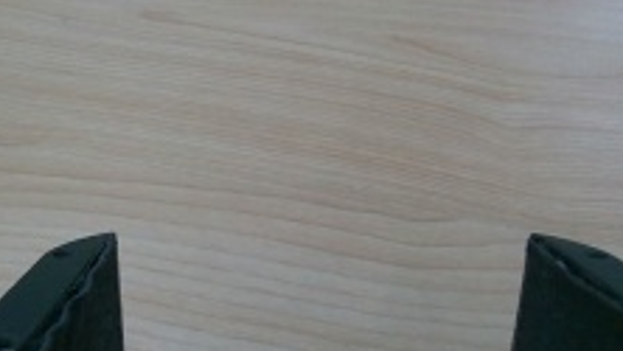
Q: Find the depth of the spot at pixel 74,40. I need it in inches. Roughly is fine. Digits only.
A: 11
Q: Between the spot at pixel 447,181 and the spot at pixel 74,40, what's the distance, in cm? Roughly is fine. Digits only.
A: 18
